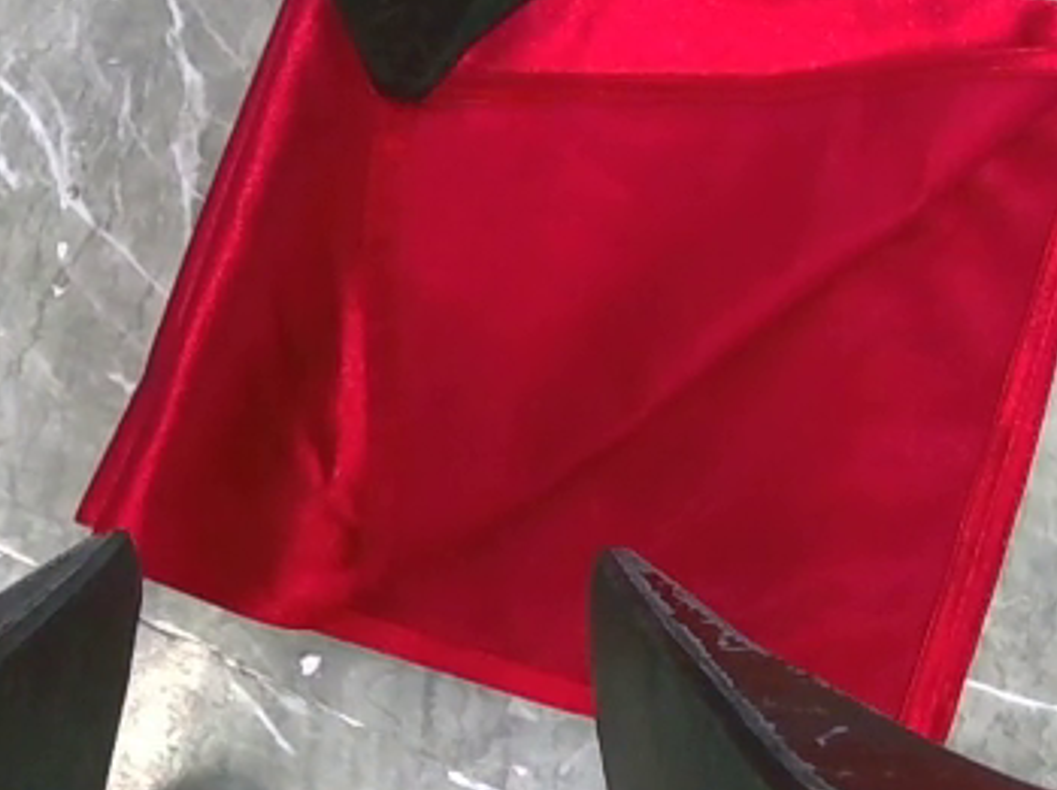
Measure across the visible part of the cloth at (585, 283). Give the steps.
Actual size ≈ 23.6 cm
Edges: (225, 163), (1038, 434)
Size in pixels = √((1038 − 225)² + (434 − 163)²) = 857 px
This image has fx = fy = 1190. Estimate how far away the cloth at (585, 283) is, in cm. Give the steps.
Depth = focal length × actual size ÷ size in pixels = 1190 × 23.6 ÷ 857 = 32.8 cm
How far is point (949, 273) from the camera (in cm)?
33.4
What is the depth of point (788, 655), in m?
0.315
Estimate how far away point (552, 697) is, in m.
0.309
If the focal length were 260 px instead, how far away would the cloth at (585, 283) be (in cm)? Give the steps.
Depth = focal length × actual size ÷ size in pixels = 260 × 23.6 ÷ 857 = 7.2 cm
